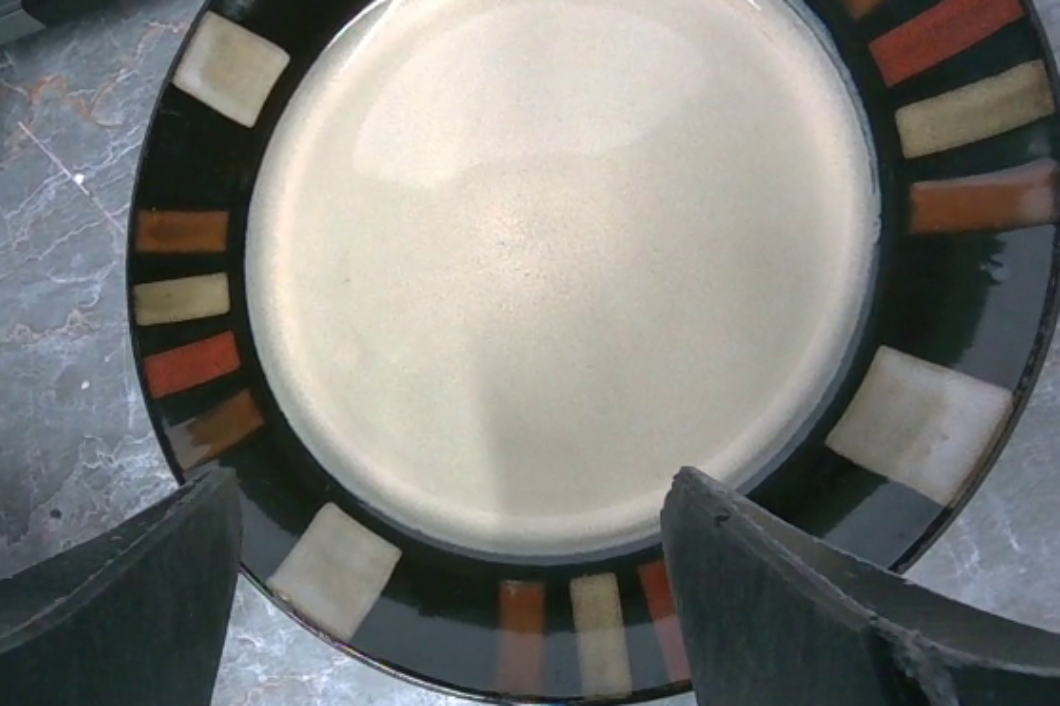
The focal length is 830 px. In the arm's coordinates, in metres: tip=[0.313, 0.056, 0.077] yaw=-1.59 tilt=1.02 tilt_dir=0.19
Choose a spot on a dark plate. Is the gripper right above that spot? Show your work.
Dark plate: pixel (472, 627)
Going straight down, the gripper lands at: (533, 481)
Offset right in the picture: about -0.011 m
Offset up in the picture: about -0.034 m
Picture right, in the arm's axes = (cos(yaw), sin(yaw)) = (cos(-1.59), sin(-1.59)) = (-0.019, -1.000)
Picture up, in the arm's axes = (-sin(yaw), cos(yaw)) = (1.000, -0.019)
Move = offset right * picture right + offset up * picture up = -0.011 * (-0.019, -1.000) + (-0.034) * (1.000, -0.019) = (-0.034, 0.012) m
Target = tip + move = (0.313, 0.056) + (-0.034, 0.012) = (0.279, 0.068) m
Length of the move = sqrt((-0.034)^2 + 0.012^2) = 0.036 m
Lined up (within 0.02 m)? 0.036 >= 0.02, so no
